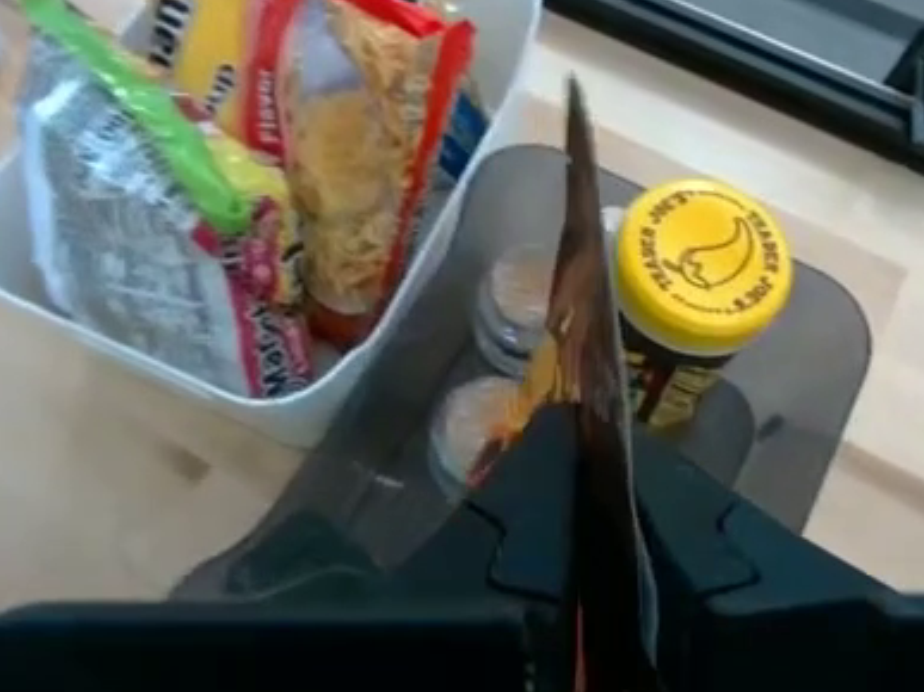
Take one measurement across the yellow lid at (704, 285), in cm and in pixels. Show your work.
Physical size ≈ 4.9 cm
Opposite edges: (704, 180), (704, 354)
Size in the image = 354 - 180 = 174 px
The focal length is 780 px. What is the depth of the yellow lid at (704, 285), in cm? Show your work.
Distance from the camera = focal length · physical size / size in the image = 780 · 4.9 / 174 = 22.0 cm
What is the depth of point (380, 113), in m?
0.242
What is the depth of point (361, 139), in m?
0.246
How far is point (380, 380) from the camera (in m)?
0.310
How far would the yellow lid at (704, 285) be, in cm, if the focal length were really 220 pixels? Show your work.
Distance from the camera = focal length · physical size / size in the image = 220 · 4.9 / 174 = 6.2 cm
